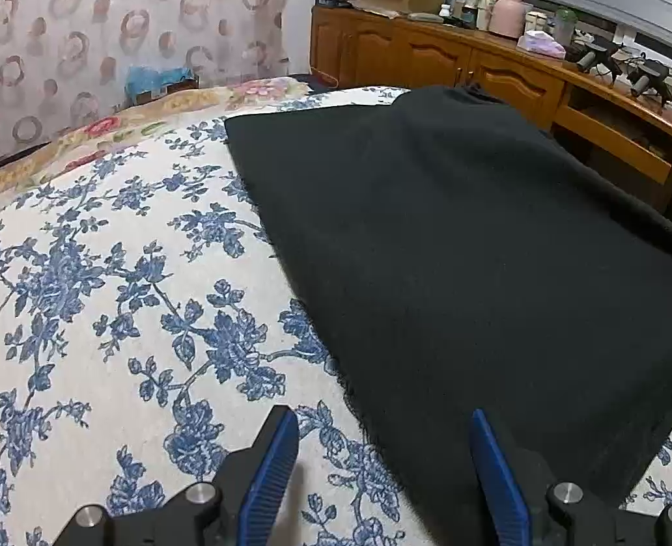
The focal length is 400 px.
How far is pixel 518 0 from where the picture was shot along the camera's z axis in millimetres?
1224

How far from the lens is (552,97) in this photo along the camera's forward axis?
1.04 m

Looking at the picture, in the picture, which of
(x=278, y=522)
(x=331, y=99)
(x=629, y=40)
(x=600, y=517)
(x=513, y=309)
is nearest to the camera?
(x=600, y=517)

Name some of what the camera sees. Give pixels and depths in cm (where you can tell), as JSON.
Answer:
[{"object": "blue floral cover", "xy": [98, 336], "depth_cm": 16.9}, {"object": "black garment", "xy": [489, 271], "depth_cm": 18.3}, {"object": "patterned curtain", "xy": [66, 11]}]

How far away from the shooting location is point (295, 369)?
0.523 feet

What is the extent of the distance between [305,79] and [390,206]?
1.39 m

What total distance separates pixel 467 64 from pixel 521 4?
430 mm

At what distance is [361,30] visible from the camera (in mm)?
1654

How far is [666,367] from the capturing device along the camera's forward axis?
139 millimetres

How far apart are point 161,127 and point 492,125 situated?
107.2 centimetres

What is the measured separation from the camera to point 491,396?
137 millimetres

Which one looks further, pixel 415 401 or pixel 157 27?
pixel 157 27

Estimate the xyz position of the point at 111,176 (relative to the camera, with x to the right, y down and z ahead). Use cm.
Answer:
(-18.4, -8.2, 28.4)

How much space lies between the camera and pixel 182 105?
45.87 inches

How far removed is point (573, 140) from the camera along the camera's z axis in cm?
111.5

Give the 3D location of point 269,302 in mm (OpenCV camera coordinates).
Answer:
(-31, 13, 187)

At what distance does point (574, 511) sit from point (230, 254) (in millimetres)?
195

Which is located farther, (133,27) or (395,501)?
(133,27)
